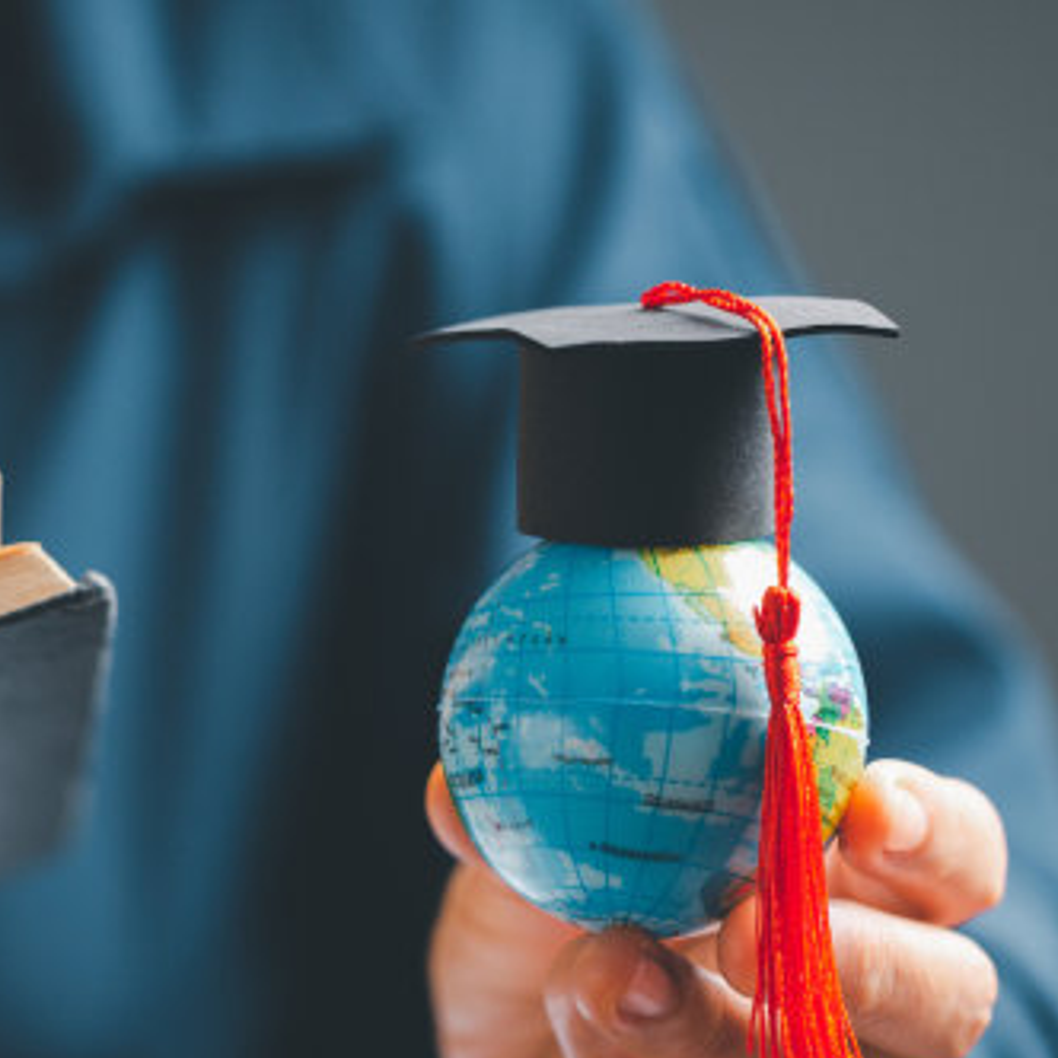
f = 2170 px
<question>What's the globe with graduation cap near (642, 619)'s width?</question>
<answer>Side to side, the width of the globe with graduation cap near (642, 619) is about 52mm.</answer>
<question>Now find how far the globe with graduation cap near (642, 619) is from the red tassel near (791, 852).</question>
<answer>The red tassel near (791, 852) and the globe with graduation cap near (642, 619) are 36mm apart.</answer>
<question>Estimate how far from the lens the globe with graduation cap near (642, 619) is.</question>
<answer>The estimated depth of the globe with graduation cap near (642, 619) from the camera is 289mm.</answer>
